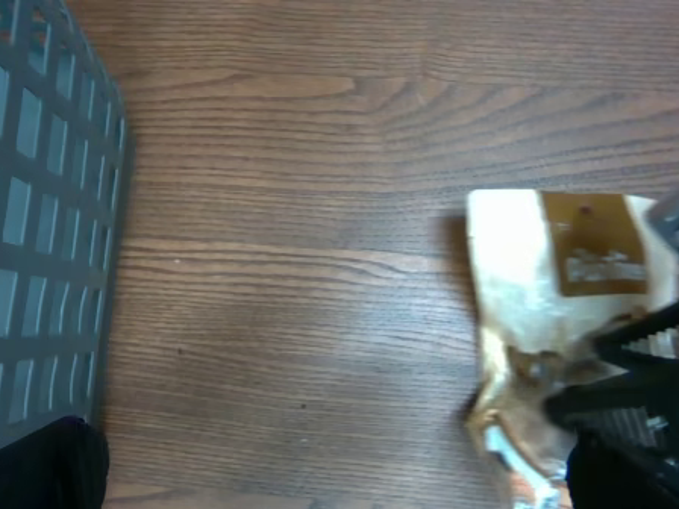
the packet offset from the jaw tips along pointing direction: 19.3 cm.
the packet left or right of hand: Right.
